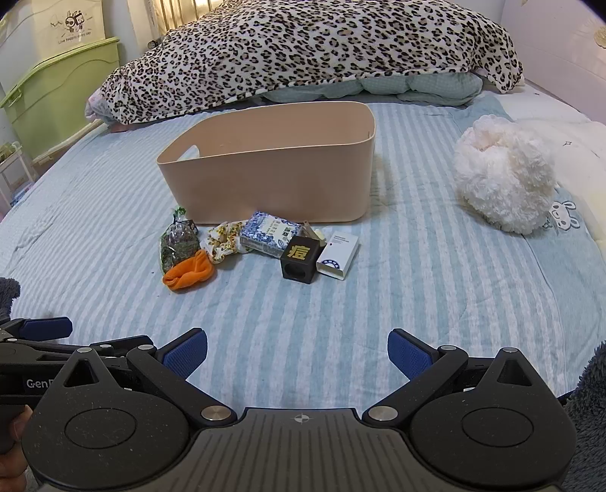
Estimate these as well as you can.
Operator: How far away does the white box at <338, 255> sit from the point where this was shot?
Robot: 31.3 cm or so.
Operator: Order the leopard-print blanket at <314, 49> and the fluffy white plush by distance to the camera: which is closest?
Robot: The fluffy white plush is closest.
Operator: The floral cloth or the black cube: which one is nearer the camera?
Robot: The black cube, by the look of it.
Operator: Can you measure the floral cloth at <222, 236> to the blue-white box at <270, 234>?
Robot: Looks like 6.4 cm.
